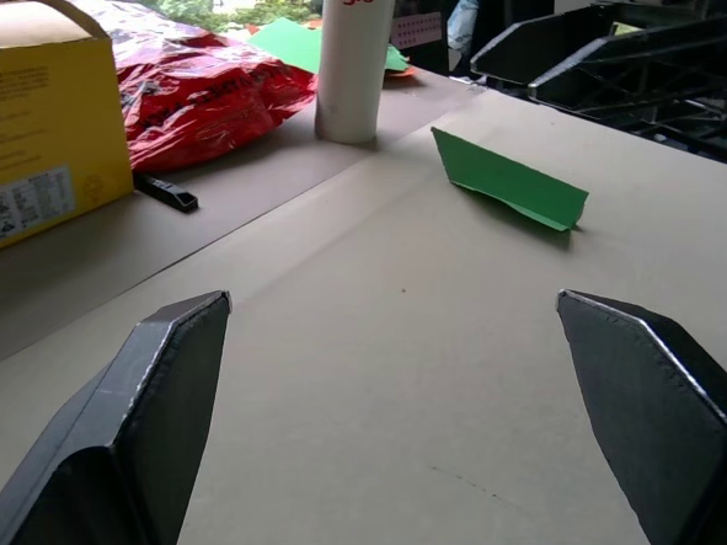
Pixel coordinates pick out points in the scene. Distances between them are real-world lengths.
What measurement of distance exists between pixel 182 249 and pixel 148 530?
0.265 meters

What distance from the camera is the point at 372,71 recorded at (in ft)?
1.404

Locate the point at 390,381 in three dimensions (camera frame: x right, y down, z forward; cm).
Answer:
(1.3, 5.3, 23.7)

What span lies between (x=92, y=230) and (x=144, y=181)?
58 millimetres

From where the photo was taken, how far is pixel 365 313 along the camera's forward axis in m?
0.277

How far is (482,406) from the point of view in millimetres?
228

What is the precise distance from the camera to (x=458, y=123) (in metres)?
0.517

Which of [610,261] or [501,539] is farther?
[610,261]

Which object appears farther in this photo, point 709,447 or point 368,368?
point 368,368

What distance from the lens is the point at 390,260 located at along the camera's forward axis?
1.053 feet

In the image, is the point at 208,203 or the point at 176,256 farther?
the point at 208,203

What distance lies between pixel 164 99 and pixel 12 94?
134 mm

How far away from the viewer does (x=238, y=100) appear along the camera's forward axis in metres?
0.418

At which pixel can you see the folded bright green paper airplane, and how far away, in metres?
(509, 180), 0.376 metres

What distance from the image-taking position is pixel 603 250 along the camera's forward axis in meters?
0.347

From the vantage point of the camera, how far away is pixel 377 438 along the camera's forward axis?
210 mm

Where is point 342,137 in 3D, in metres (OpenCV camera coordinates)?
(-0.020, -0.128, 0.461)

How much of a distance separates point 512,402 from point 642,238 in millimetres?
210
